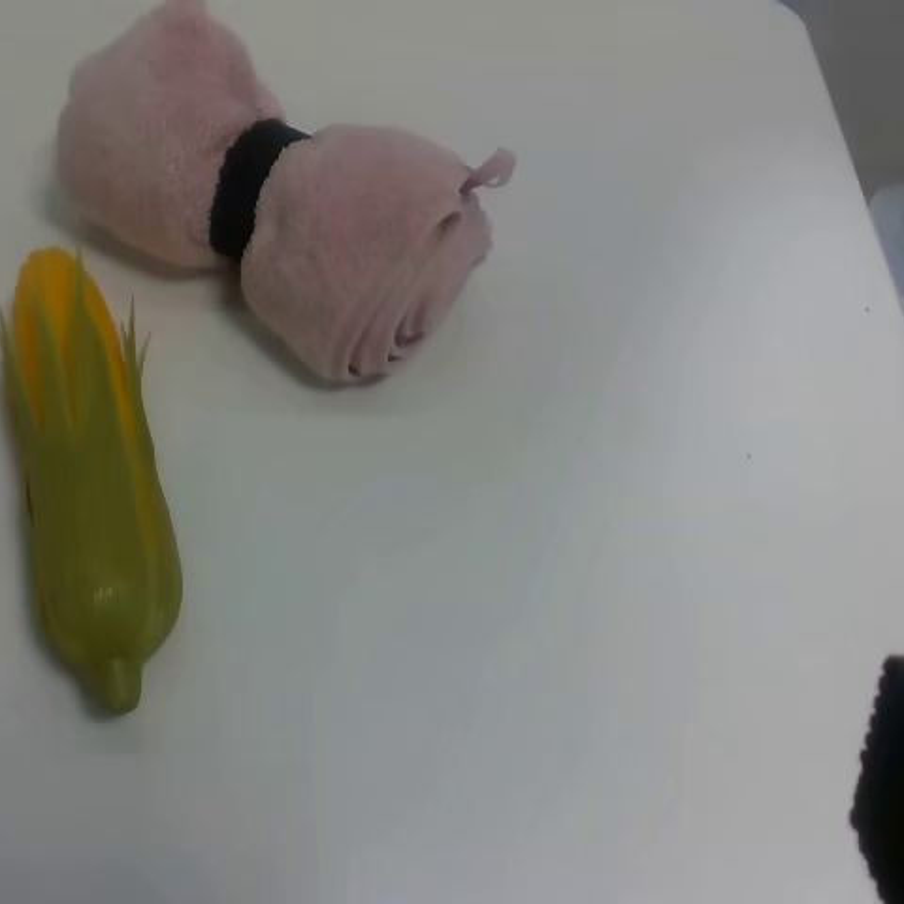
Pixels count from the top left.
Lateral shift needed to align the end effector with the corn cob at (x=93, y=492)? left 0.092 metres
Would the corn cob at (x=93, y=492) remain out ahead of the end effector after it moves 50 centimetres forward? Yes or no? no
